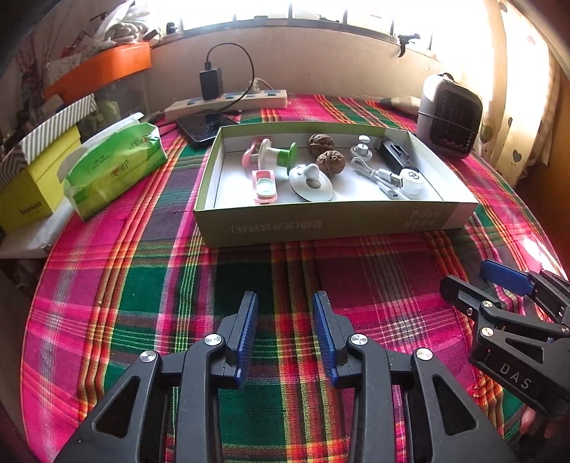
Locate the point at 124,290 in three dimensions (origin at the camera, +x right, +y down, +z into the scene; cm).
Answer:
(-11.8, 3.6, 12.8)

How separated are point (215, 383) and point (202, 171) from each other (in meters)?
0.214

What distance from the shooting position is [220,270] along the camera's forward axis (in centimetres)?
14.2

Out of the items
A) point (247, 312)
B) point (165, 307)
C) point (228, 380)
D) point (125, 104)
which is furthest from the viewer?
point (125, 104)

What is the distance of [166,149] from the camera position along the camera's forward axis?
26.4 centimetres

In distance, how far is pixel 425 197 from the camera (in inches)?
7.72

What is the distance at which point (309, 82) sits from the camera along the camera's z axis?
463mm

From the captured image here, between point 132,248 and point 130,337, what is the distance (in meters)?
0.078

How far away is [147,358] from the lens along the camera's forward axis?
0.062m

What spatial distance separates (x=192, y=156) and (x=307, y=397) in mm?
273

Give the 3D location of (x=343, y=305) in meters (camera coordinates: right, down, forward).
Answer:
(0.036, 0.039, 0.127)

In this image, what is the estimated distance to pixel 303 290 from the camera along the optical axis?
0.134 meters

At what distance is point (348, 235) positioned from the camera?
0.513ft

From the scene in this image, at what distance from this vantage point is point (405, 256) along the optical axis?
5.89 inches

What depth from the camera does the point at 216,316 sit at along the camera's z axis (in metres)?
0.122

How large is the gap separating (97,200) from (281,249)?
20.9 centimetres

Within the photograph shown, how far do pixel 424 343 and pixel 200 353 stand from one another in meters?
0.126

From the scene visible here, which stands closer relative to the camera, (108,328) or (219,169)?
(108,328)

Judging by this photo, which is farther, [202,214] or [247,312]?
[202,214]

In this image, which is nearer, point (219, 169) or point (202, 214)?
point (202, 214)

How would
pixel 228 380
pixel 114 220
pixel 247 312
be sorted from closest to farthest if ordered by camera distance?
pixel 228 380 → pixel 247 312 → pixel 114 220

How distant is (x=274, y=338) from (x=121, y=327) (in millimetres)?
105

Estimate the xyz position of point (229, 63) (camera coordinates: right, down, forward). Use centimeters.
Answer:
(-13.9, -44.8, 40.3)
